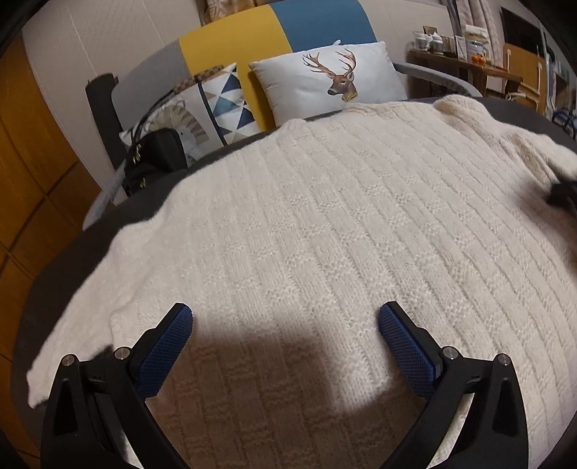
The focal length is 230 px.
Prompt: Is the sweater at (324, 215) nearer the camera than the point at (340, 314), or is it the reverse? Answer in a sentence.
Response: It looks like the point at (340, 314) is nearer.

Prompt: How much is the distance from the point at (368, 187) to the sweater at (324, 215)? Tell me briefly.
Response: Close to 4.6 centimeters.

Prompt: Along the optical axis, what's the offset from the point at (424, 344) to the point at (134, 187)? Answer in a sentence.
Response: I'd say 58.2 centimeters.

Prompt: which is deeper the point at (274, 207) or the point at (266, 307)
Answer in a sentence.
Response: I think the point at (274, 207).

Prompt: Which is the closer of the two, the point at (368, 187) or the point at (346, 86)? Answer in a sentence.
Response: The point at (368, 187) is closest.

Prompt: How far is it from the point at (266, 307) over to the point at (134, 187)? Tell me briefly.
Response: roughly 77.4 centimeters

